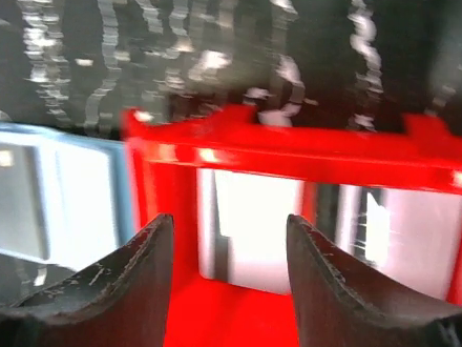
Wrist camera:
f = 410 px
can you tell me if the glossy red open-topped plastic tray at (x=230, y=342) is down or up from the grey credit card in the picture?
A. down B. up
A. down
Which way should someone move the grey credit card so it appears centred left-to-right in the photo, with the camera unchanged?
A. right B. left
A. right
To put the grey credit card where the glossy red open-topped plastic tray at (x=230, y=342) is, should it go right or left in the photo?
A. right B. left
A. right
